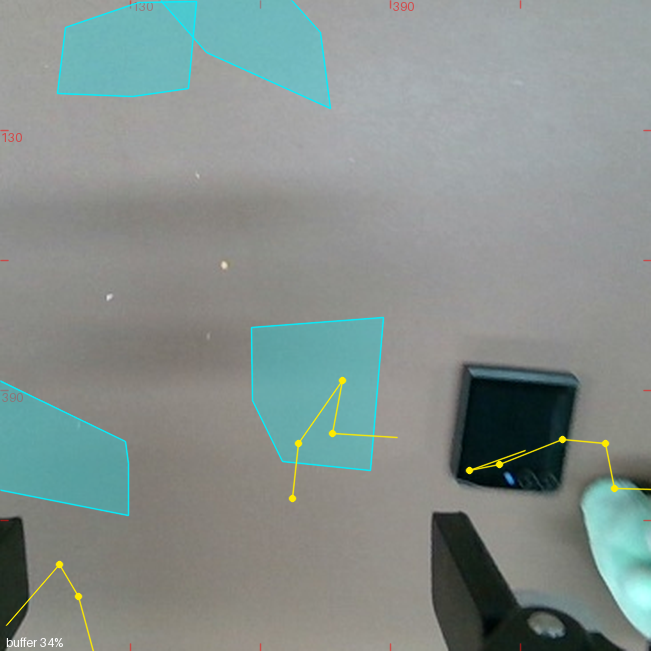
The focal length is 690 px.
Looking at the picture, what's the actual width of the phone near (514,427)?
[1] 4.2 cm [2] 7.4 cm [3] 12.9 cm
2
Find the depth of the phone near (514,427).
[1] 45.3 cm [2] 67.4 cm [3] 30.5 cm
1
